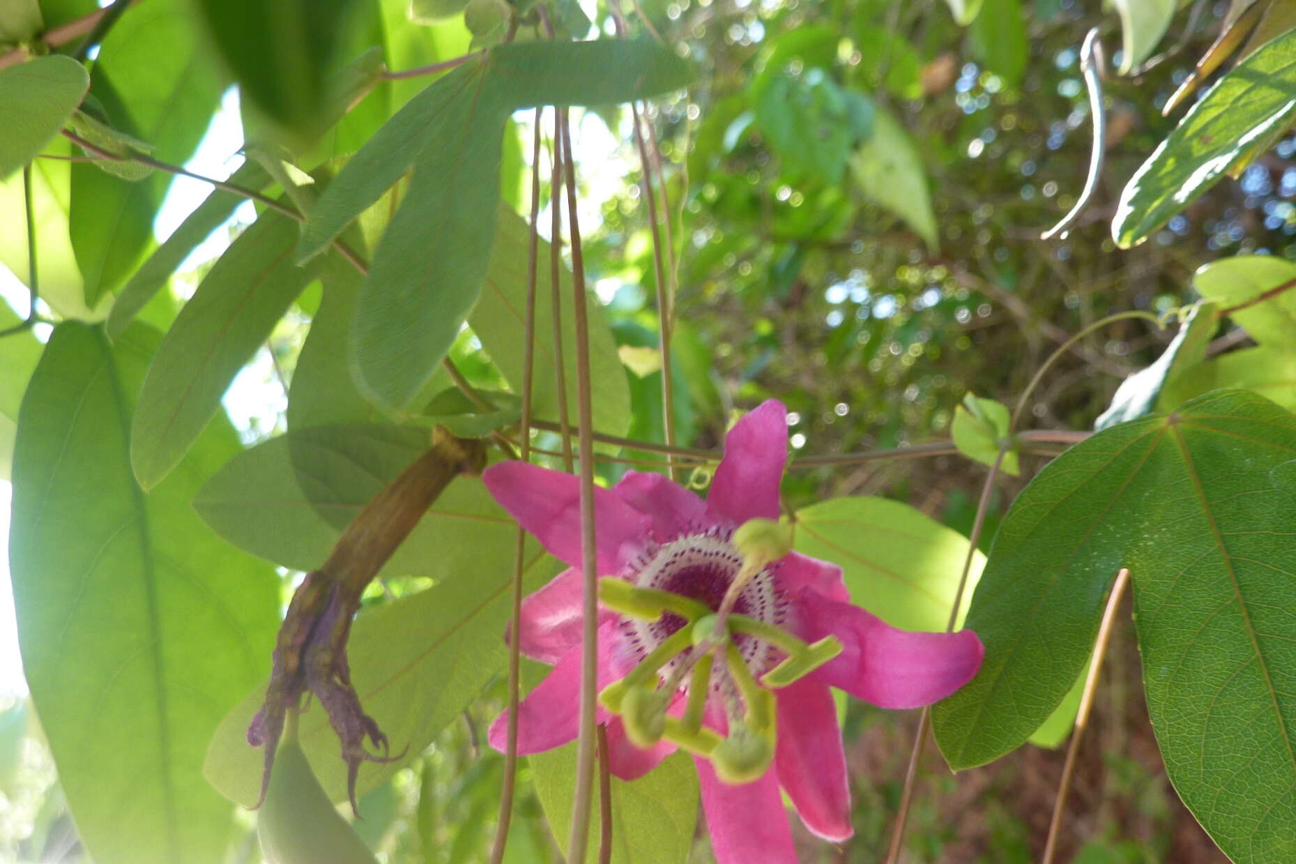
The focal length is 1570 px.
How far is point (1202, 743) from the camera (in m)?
0.247
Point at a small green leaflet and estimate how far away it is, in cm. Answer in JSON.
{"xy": [130, 623], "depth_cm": 31.9}
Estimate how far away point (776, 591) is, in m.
0.258
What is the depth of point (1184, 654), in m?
0.257
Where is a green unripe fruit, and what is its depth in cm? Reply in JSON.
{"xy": [317, 844], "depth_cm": 24.3}
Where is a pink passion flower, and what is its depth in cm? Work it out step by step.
Position in the image: (716, 655)
Edge pixels: (519, 461), (844, 839)
Size in pixels = sqrt((844 - 519)^2 + (839 - 461)^2) = 499 px
True size: about 8.0 cm
Distance from the camera = focal length * true size / size in pixels = 1570 * 8.0 / 499 = 25.2 cm
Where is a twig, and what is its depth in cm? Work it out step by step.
Position in the image: (1098, 132)
Edge pixels: (1064, 237), (1098, 26)
Size in pixels = sqrt((1098 - 1064)^2 + (237 - 26)^2) = 214 px
True size: about 4.3 cm
Distance from the camera = focal length * true size / size in pixels = 1570 * 4.3 / 214 = 31.5 cm
